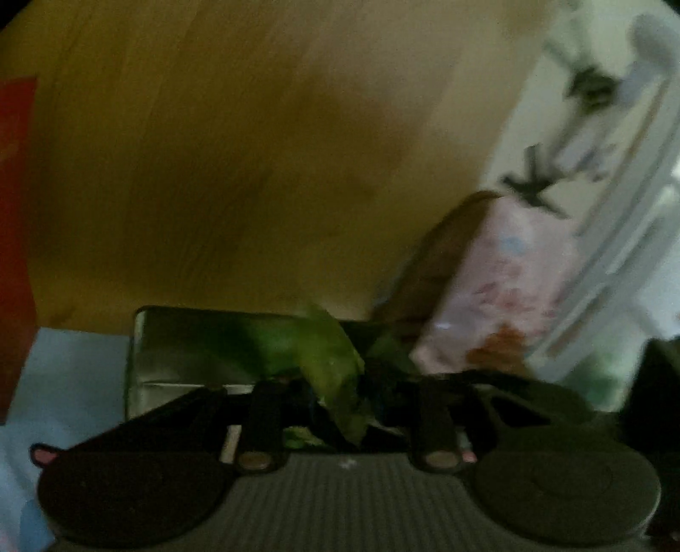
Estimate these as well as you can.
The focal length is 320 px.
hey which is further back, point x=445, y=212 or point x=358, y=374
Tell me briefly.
It's point x=445, y=212.
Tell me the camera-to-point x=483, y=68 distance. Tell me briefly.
It's about 19.7 cm away.
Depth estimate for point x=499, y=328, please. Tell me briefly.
Maybe 33.5 cm.
